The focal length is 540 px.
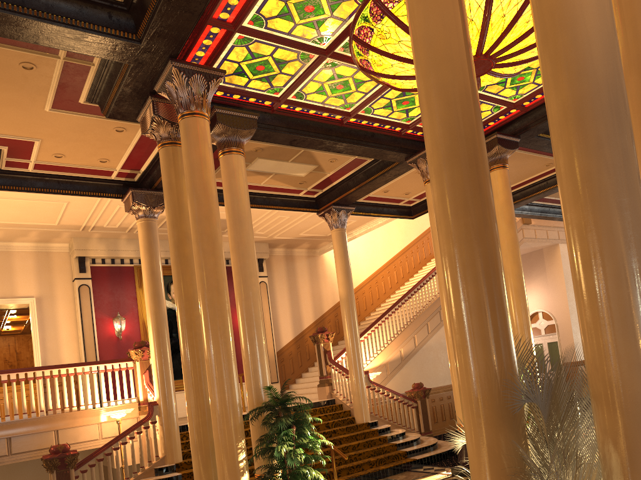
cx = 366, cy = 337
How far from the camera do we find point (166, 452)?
9.62 meters

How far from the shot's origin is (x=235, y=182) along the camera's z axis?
24.6 ft

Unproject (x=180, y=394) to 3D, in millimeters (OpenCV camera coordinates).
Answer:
(-4923, 1551, 14723)

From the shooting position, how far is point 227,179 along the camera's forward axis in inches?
295

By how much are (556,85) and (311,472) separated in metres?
5.17

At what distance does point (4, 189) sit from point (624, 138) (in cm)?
985

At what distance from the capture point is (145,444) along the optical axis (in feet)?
34.6

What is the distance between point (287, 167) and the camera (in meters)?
10.5

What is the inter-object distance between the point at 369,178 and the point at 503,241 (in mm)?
3169

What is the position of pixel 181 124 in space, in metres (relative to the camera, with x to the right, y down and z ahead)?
(-2.18, -2.50, 6.40)

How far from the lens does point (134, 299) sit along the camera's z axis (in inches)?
564

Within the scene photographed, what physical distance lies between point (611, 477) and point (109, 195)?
10049mm

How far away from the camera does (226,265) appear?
628 inches

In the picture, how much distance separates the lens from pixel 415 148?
9.97 meters

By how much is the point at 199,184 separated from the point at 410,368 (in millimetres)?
9638

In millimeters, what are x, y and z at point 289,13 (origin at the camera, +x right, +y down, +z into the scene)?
(-877, -3622, 6087)

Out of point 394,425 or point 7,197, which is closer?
point 7,197

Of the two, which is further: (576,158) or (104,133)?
(104,133)

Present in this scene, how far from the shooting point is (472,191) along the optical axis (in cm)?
306

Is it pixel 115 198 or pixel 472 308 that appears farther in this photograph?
pixel 115 198

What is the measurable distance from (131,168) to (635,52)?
8.74m

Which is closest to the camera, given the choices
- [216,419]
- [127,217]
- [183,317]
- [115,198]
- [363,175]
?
[216,419]

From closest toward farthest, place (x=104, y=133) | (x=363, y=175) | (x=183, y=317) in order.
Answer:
1. (x=183, y=317)
2. (x=104, y=133)
3. (x=363, y=175)
